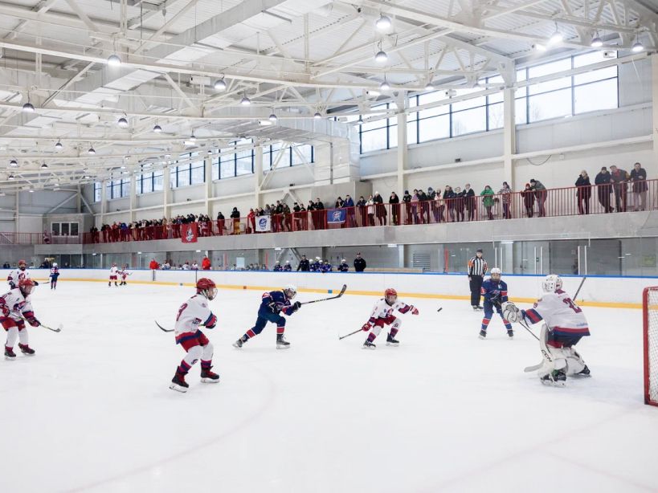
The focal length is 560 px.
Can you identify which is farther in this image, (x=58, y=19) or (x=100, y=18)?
(x=100, y=18)

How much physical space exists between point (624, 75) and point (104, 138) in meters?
19.3

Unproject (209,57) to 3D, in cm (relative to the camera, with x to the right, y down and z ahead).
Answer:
(-389, -614, 1828)

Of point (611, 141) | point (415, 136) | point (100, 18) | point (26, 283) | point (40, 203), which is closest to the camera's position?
point (26, 283)

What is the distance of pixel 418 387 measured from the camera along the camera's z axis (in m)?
5.47

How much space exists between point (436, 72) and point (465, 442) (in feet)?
50.3

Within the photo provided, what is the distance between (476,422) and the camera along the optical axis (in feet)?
14.0

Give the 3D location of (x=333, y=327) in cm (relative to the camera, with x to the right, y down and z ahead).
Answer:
(7, 146, 1009)

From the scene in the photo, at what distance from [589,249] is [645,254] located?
5.37 ft

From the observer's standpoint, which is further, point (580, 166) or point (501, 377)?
point (580, 166)

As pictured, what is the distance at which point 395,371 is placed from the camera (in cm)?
625

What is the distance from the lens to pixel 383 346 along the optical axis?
316 inches

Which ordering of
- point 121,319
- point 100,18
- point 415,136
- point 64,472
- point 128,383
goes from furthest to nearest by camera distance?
point 415,136 → point 100,18 → point 121,319 → point 128,383 → point 64,472

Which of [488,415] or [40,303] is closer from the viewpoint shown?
[488,415]

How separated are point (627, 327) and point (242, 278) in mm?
15608

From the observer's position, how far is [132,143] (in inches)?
911

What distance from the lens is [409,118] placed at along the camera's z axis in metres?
25.1

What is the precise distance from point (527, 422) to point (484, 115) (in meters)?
20.0

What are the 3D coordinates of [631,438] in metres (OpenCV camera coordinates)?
(2.07, 1.31, 3.87)

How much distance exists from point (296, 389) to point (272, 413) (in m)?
0.89

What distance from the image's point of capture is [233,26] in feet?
36.1

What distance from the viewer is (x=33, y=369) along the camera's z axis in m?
6.48

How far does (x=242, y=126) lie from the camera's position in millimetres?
22578
